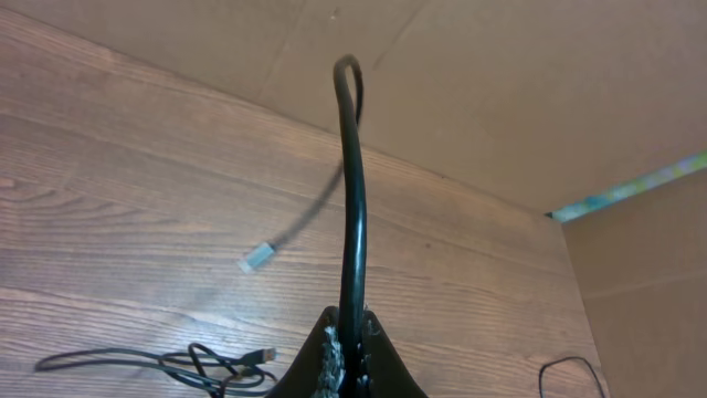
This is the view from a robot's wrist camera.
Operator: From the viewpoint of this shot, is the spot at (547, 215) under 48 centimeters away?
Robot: no
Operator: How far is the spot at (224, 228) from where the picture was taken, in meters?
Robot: 0.532 meters
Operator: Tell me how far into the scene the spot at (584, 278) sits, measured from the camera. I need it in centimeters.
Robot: 91.5 centimeters
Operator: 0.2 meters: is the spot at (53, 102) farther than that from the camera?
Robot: yes
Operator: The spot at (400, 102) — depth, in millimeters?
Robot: 653 millimeters
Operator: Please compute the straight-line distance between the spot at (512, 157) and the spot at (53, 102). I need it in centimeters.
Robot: 81.1 centimeters
